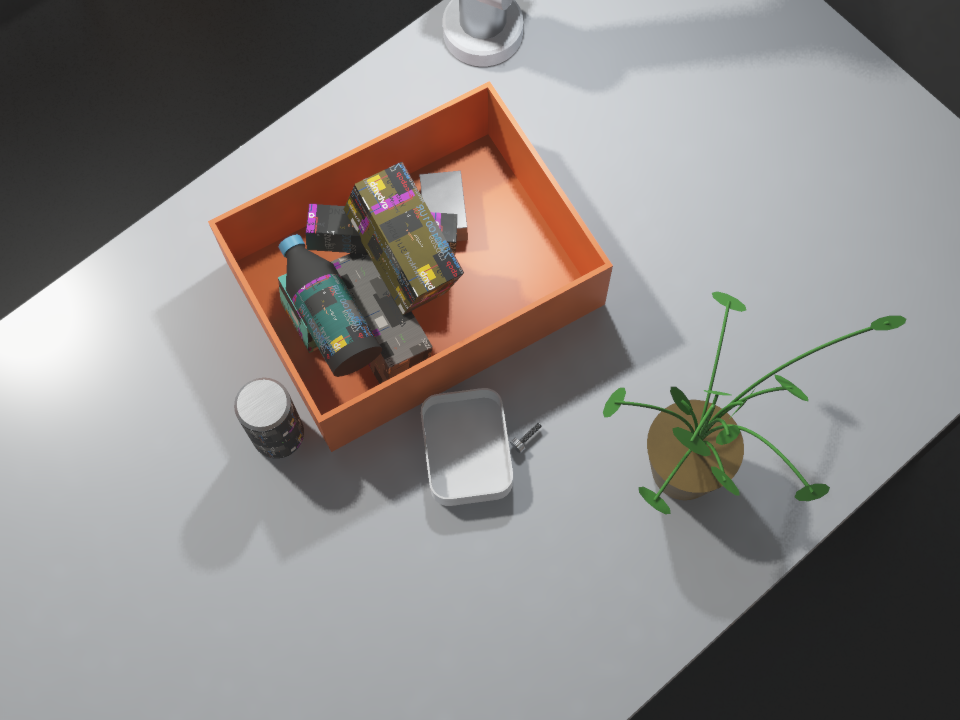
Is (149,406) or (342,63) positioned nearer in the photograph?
(149,406)

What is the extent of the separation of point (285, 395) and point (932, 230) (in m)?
0.875

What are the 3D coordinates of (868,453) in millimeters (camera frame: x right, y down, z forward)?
(481, 116, 1599)

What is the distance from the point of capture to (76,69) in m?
2.883

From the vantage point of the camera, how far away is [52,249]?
2728mm

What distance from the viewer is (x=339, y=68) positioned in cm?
287.6

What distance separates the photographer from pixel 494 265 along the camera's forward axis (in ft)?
5.550

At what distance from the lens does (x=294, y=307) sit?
1.596 meters

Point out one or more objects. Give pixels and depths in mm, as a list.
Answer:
- bolt (525, 438): 1598 mm
- box (446, 197): 1684 mm

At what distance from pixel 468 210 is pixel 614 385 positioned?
0.309m

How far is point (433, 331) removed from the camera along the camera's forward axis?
5.446 feet

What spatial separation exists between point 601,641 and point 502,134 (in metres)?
0.662

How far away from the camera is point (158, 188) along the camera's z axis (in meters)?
2.776

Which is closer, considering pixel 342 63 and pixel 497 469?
pixel 497 469

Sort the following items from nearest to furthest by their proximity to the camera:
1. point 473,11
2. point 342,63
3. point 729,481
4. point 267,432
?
1. point 729,481
2. point 267,432
3. point 473,11
4. point 342,63

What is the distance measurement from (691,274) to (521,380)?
267 mm

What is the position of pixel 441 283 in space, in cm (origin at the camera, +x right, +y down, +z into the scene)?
(-4.4, -8.8, 149.1)

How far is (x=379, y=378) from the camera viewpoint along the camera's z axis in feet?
5.294
